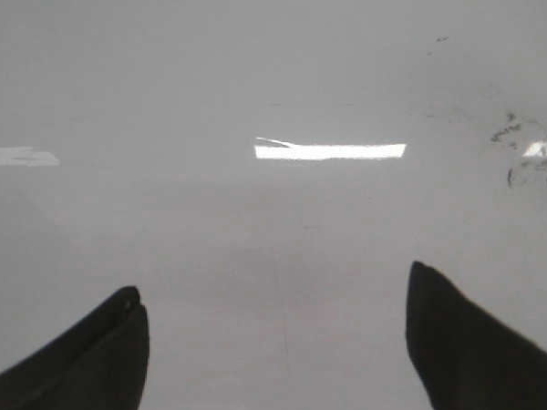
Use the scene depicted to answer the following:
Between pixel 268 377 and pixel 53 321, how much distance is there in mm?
187

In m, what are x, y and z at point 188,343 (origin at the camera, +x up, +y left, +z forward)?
(-0.116, 0.071, 0.379)

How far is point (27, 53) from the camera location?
0.367 meters

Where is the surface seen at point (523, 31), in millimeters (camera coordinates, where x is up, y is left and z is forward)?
(134, -193, 347)

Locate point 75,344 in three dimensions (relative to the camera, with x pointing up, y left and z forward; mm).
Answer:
(-26, 37, 85)

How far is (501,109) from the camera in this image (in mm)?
353

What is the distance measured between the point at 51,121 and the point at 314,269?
0.815 ft

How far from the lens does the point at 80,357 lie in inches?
3.21

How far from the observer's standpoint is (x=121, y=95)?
0.367 m

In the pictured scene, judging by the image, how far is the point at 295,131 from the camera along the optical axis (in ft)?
1.188

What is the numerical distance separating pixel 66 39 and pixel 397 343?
0.366m

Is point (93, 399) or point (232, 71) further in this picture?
point (232, 71)

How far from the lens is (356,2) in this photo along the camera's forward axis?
0.351 m

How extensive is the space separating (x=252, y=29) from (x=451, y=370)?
320mm

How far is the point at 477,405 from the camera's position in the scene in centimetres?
8.4

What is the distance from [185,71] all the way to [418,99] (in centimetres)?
18.8

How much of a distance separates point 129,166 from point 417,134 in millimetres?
234

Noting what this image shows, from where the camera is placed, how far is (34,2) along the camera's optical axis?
36.4cm

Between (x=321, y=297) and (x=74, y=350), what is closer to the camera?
(x=74, y=350)

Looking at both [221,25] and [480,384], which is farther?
[221,25]

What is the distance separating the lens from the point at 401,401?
374 mm
